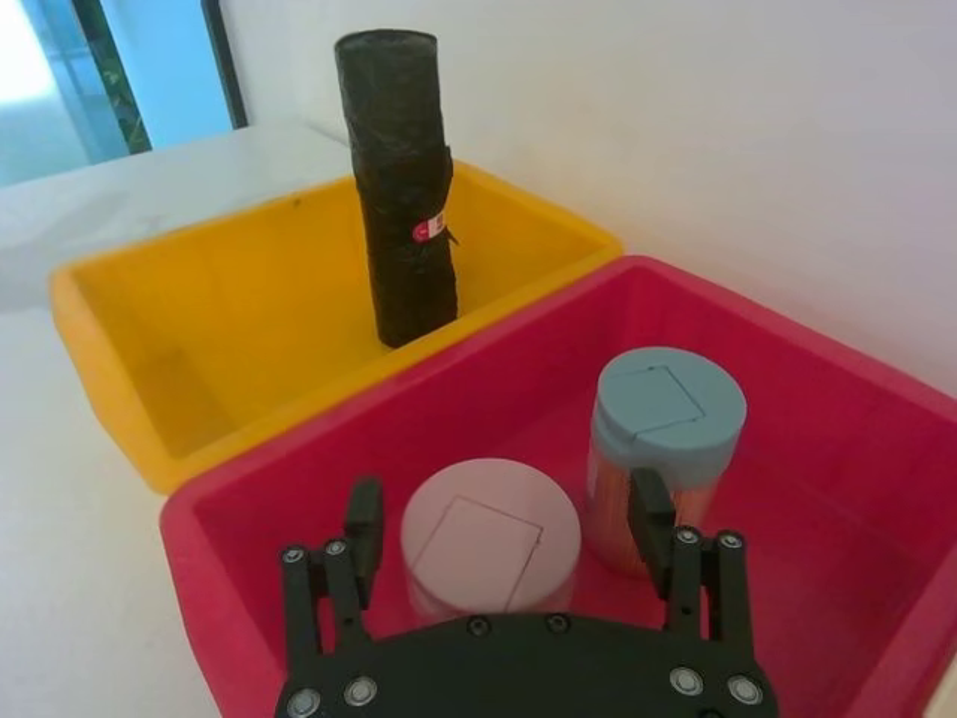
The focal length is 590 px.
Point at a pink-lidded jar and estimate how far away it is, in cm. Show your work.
Position in the image: (488, 546)
Edge pixels: (400, 541), (580, 529)
Apparent size = √((580 - 400)² + (541 - 529)²) = 180 px
Real size ≈ 4.9 cm
Distance from the camera = focal length × real size / apparent size = 590 × 4.9 / 180 = 16.1 cm
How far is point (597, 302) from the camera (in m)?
0.280
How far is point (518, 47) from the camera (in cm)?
38.1
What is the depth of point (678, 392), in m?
0.199
